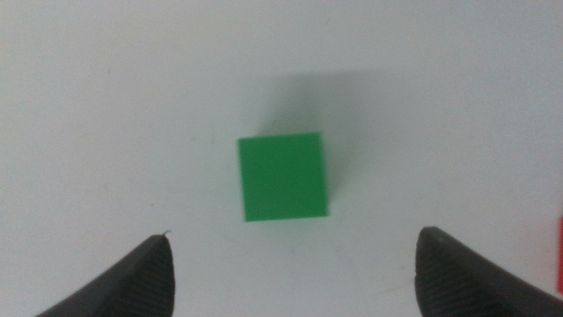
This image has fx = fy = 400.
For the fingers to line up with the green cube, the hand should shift 0.3 centimetres to the left.
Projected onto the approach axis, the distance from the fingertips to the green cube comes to 10.4 centimetres.
